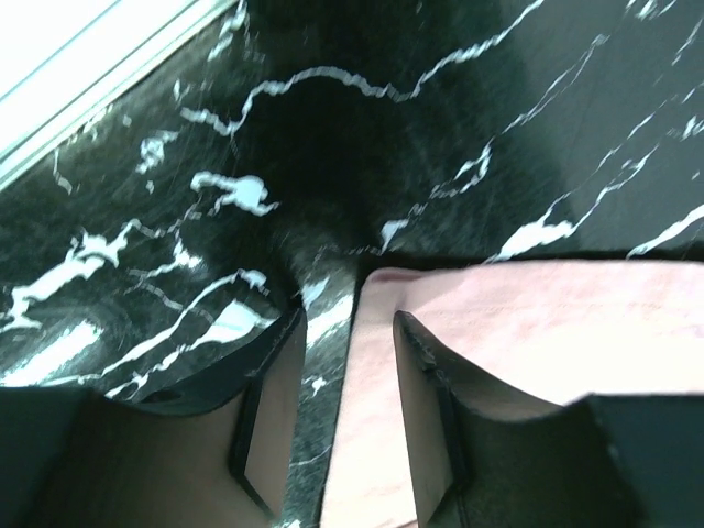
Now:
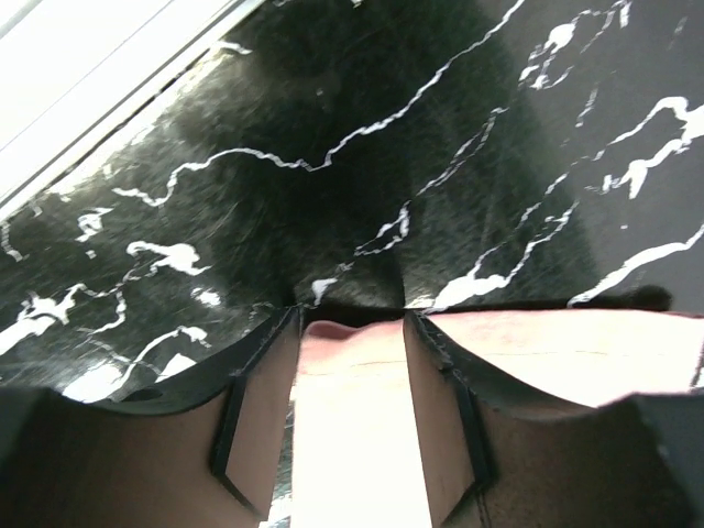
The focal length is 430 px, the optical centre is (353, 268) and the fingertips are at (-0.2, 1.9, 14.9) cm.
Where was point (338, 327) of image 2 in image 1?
[401, 275]
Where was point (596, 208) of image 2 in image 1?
[673, 154]
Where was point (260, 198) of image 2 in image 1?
[340, 129]
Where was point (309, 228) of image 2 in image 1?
[388, 164]
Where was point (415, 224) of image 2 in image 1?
[495, 165]
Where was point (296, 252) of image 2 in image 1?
[371, 191]
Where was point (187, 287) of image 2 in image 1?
[251, 227]
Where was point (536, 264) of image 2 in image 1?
[604, 212]
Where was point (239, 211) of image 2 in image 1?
[316, 143]
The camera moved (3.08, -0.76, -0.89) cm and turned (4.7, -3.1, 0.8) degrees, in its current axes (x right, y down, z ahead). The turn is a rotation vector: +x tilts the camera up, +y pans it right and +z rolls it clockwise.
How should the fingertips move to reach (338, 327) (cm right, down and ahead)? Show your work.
Match in image 1: (401, 275)
Lens distortion: small
With the camera's turn undone = (401, 275) rotated by (-4.7, 3.1, -0.8) degrees = (425, 310)
Parallax in x = 425 − 338 = 87 px
Pixels from centre = 425 − 353 = 72 px
Depth = (focal length × move right − pixels from centre × move ahead) / parallax = (430 × 3.08 − 72 × (-0.89)) / 87 = (1324.4 − (-64.08)) / 87 = 1388.48 / 87 = 16.0 cm
Right of the camera = (x − centre x) × depth / focal length = (338 − 353) × 16.0 / 430 = -0.6 cm
Down from the camera = (y − centre y) × depth / focal length = (327 − 268) × 16.0 / 430 = 2.2 cm
From the fingertips = (right, down, depth) − fingertips = (-0.6, 2.2, 16.0) − (-0.2, 1.9, 14.9) = (-0.4, 0.3, 1.1) cm
Between the fingers? yes
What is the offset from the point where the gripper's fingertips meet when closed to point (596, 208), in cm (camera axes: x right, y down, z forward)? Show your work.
Match in image 1: (673, 154)
Lens distortion: small
With the camera's turn undone = (673, 154) rotated by (-4.7, 3.1, -0.8) degrees = (703, 182)
Parallax in x = 703 − 596 = 107 px
Pixels from centre = 703 − 353 = 350 px
Depth = (focal length × move right − pixels from centre × move ahead) / parallax = (430 × 3.08 − 350 × (-0.89)) / 107 = (1324.4 − (-311.5)) / 107 = 1635.9 / 107 = 15.3 cm
Right of the camera = (x − centre x) × depth / focal length = (596 − 353) × 15.3 / 430 = 8.6 cm
Down from the camera = (y − centre y) × depth / focal length = (208 − 268) × 15.3 / 430 = -2.1 cm
From the fingertips = (right, down, depth) − fingertips = (8.6, -2.1, 15.3) − (-0.2, 1.9, 14.9) = (8.8, -4.0, 0.4) cm
Between the fingers? no
